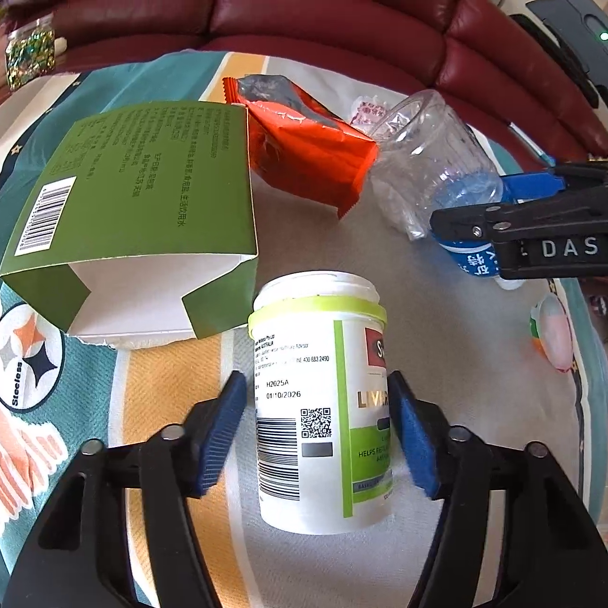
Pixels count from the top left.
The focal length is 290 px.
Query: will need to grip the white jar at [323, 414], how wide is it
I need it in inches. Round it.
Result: Just about 2 inches.
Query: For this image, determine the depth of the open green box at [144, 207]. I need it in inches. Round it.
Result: It's roughly 3 inches from the lens.
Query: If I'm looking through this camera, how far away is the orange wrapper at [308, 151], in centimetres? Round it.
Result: Its depth is about 12 centimetres.
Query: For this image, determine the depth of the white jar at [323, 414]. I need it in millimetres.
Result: It's roughly 82 millimetres from the lens.
